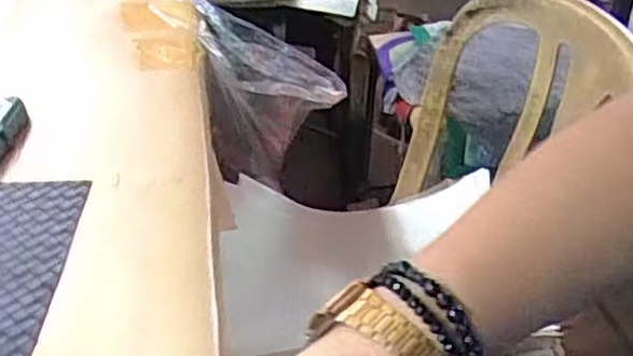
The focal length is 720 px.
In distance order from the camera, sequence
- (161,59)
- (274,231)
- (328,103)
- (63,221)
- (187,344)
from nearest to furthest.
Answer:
(187,344) → (63,221) → (161,59) → (328,103) → (274,231)

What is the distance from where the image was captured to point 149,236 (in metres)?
0.54

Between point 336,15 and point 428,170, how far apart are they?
1.928 ft

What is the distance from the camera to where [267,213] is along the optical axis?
1.08m

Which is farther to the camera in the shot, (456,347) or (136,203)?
(136,203)

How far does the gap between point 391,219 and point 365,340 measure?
2.792ft

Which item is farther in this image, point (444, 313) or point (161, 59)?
point (161, 59)

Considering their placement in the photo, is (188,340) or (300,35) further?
(300,35)

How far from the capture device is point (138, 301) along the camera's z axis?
1.615ft

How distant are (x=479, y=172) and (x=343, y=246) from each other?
242 millimetres

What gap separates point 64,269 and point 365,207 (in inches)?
27.42

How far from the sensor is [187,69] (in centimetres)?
74.0

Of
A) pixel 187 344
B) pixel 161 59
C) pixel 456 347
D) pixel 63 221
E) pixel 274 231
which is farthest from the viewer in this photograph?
pixel 274 231

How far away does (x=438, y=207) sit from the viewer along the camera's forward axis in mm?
1108

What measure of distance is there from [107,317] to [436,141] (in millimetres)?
692

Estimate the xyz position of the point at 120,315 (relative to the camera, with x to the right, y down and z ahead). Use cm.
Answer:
(-12.6, 8.9, 48.0)

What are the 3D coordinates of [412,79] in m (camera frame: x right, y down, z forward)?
(0.152, -0.156, 1.123)

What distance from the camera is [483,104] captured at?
1.09 m

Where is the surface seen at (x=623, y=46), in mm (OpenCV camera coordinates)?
(361, -154, 810)

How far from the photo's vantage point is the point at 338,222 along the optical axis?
3.691 feet

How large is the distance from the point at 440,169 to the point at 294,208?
0.23m

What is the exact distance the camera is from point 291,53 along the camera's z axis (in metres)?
0.90

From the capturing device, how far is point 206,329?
0.47 meters
